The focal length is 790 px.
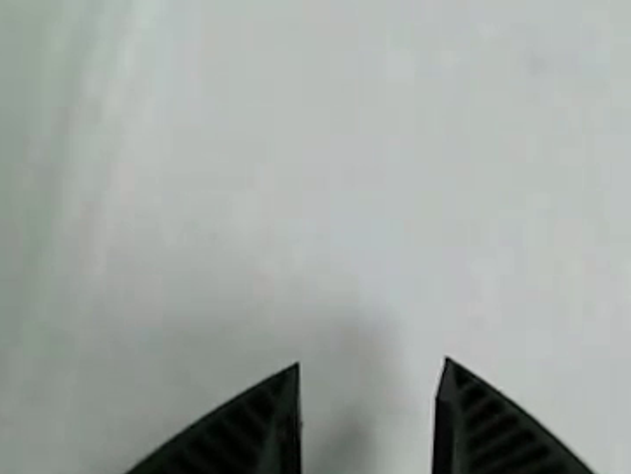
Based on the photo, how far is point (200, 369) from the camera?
0.161m

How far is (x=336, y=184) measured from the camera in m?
0.165

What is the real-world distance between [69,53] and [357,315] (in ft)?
0.275

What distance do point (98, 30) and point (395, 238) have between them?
0.078m

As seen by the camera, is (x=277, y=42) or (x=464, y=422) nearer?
(x=464, y=422)

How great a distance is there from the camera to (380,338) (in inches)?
6.22

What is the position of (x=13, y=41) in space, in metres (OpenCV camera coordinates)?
(-0.065, -0.042, 0.177)

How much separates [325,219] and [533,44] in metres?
0.057

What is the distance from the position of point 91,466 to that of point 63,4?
0.098 m

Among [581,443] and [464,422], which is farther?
[581,443]

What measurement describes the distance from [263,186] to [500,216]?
0.050 m

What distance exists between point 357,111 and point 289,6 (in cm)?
2.7

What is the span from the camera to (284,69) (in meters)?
0.170

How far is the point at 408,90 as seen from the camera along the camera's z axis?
16.7cm

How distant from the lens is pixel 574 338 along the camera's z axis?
0.153m

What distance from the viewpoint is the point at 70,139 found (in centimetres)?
17.2

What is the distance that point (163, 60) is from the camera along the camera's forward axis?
173 millimetres

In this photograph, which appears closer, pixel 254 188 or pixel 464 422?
pixel 464 422

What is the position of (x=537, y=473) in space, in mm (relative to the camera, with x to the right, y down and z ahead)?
(28, 29, 96)

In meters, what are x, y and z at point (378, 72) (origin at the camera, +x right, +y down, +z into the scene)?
(0.013, -0.035, 0.168)

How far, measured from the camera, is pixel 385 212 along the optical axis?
16.3 cm
